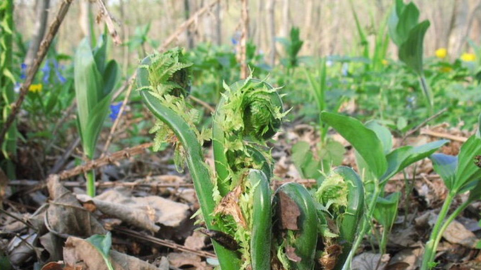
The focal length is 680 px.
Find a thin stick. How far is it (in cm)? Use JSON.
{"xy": [118, 118], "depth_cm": 75.8}
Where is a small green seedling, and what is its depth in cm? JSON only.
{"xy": [92, 95], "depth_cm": 65.7}
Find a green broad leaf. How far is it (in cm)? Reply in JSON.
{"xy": [86, 85], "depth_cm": 65.3}
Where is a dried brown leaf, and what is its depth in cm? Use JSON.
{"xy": [119, 265], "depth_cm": 54.2}
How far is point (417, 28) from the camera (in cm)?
77.8
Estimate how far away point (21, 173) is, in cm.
76.1
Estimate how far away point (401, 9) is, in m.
0.784
